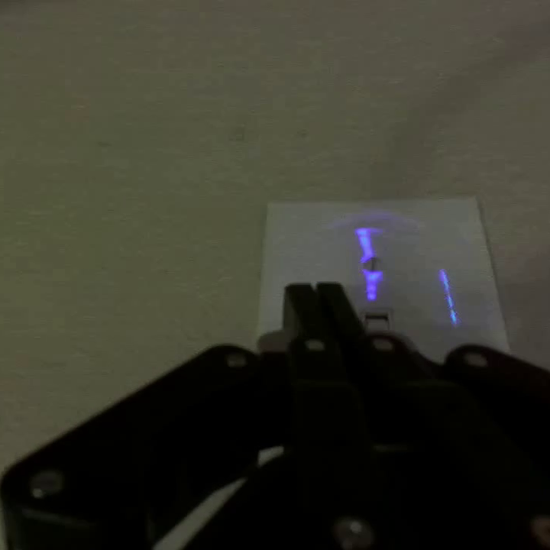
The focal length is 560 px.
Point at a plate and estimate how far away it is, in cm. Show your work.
Location: (425, 244)
Edges: (260, 284), (494, 277)
Size in pixels = √((494 - 260)² + (284 - 277)²) = 234 px
Real size ≈ 8.3 cm
Depth = focal length × real size / size in pixels = 560 × 8.3 / 234 = 19.9 cm
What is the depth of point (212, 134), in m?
0.262
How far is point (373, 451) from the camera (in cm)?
8.9
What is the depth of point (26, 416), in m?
0.199
